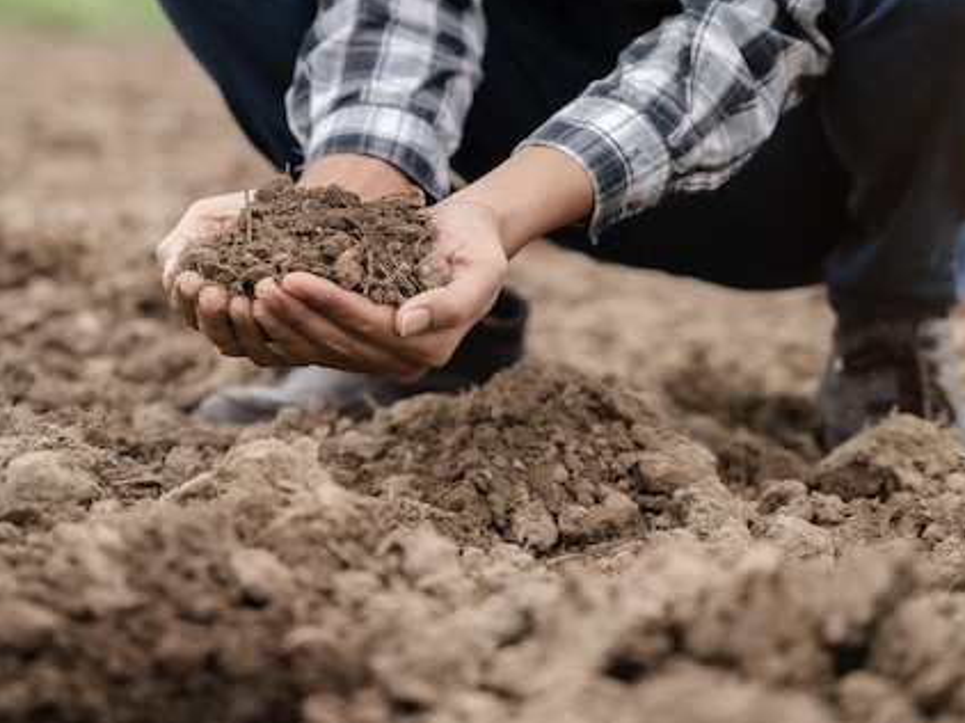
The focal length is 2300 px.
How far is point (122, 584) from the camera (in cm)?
112.6
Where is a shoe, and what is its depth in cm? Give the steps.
Location: (378, 390)
Opposite edges: (202, 419), (522, 339)
Apparent size = sqrt((522 - 202)^2 + (419 - 339)^2) = 330 px
True size: about 23.5 cm
Distance = focal length * true size / apparent size = 2300 * 23.5 / 330 = 163.8 cm
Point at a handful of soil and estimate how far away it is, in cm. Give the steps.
Location: (325, 243)
Opposite edges: (190, 243), (447, 261)
Apparent size = sqrt((447 - 190)^2 + (261 - 243)^2) = 258 px
True size: about 14.7 cm
Distance = focal length * true size / apparent size = 2300 * 14.7 / 258 = 131.0 cm
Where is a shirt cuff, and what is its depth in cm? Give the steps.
Location: (611, 156)
Opposite edges: (565, 106), (655, 204)
Apparent size = sqrt((655 - 565)^2 + (204 - 106)^2) = 133 px
True size: about 8.0 cm
Distance = focal length * true size / apparent size = 2300 * 8.0 / 133 = 138.3 cm
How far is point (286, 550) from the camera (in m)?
1.173
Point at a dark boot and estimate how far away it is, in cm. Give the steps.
Location: (895, 378)
Opposite edges: (822, 376), (959, 380)
Apparent size = sqrt((959 - 822)^2 + (380 - 376)^2) = 137 px
True size: about 9.7 cm
Distance = focal length * true size / apparent size = 2300 * 9.7 / 137 = 162.8 cm
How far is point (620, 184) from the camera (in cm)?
138.2
